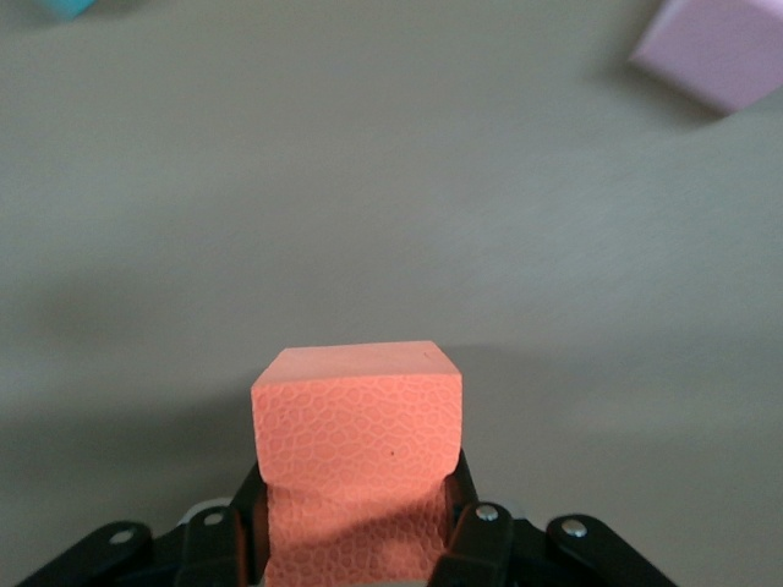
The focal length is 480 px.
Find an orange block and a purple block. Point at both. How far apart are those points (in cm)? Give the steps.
Orange block: at (357, 422), depth ≈ 13.1 cm
Purple block: at (716, 48), depth ≈ 20.3 cm
Difference in the image plane ≈ 20.6 cm
Depth difference = 20.3 − 13.1 = 7.2 cm
Straight-line distance = √(difference in the image plane² + depth difference²) = √(20.6² + 7.2²) = 21.8 cm
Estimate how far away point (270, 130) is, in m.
0.249
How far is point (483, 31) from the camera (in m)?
0.249
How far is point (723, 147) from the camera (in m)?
0.238
